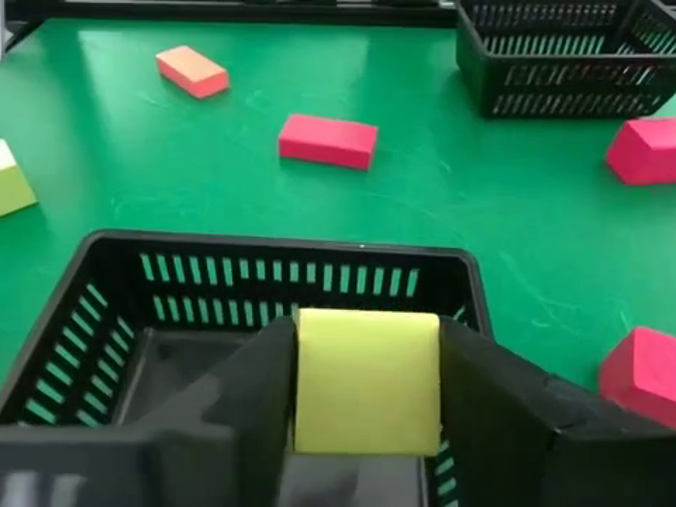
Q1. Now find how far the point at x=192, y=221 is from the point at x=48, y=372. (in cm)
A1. 12.5 cm

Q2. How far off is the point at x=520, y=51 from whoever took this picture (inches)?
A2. 15.3 in

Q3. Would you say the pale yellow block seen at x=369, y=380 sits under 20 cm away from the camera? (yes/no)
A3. yes

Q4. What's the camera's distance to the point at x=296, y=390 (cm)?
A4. 9.3 cm

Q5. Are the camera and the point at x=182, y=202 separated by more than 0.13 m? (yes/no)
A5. yes

